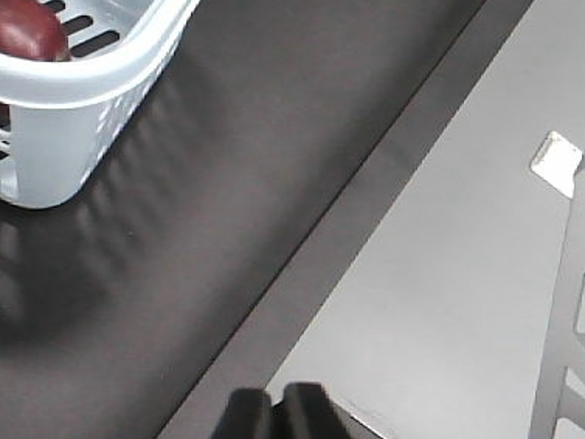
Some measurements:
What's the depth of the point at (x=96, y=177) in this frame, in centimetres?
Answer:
42.0 cm from the camera.
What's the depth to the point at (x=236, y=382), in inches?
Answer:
Roughly 12.7 in.
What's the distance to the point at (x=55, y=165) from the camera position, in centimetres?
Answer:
It's roughly 35.1 cm from the lens.
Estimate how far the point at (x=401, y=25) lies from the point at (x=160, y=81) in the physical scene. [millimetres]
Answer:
Estimated: 182 mm.
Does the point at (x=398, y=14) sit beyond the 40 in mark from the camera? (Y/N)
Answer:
N
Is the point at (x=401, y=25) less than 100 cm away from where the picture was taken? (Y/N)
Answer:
Y
